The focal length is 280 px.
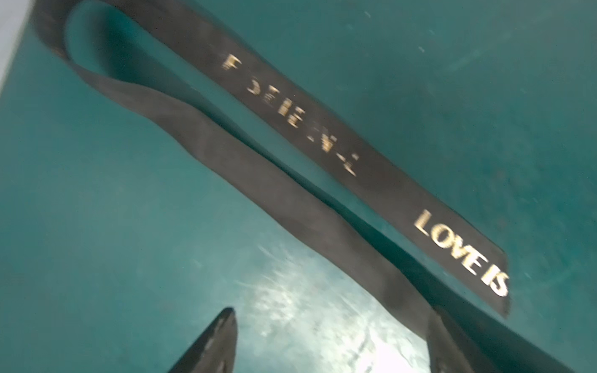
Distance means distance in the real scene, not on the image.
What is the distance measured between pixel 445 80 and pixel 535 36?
0.152 ft

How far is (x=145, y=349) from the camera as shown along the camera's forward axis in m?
0.191

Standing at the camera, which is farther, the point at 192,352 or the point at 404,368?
the point at 404,368

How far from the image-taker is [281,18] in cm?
15.3

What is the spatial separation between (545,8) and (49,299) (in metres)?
0.325

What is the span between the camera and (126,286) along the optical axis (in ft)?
0.626

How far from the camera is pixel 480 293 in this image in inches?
5.45

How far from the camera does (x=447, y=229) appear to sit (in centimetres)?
14.0

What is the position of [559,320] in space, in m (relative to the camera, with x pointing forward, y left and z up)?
(0.130, -0.130, -0.062)

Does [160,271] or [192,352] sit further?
[160,271]

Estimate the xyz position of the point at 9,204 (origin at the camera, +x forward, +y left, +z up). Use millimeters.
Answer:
(207, 184, -10)

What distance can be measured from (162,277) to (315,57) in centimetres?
15.0

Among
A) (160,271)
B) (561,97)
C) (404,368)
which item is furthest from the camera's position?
(160,271)

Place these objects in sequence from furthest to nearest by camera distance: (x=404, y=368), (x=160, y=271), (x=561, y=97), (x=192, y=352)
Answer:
(x=160, y=271) → (x=404, y=368) → (x=561, y=97) → (x=192, y=352)

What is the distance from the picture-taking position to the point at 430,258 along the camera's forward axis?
0.470 feet

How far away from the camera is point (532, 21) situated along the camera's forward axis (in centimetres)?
12.1

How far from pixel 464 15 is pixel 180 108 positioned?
0.162 metres

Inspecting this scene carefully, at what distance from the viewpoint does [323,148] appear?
0.153m

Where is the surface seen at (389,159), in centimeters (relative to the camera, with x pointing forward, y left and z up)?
(14.4, -4.9, 1.4)

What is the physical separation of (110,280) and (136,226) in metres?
0.037

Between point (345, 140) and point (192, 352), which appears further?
point (345, 140)

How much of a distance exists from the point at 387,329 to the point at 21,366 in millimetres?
237

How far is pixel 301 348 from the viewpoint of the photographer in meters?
0.165
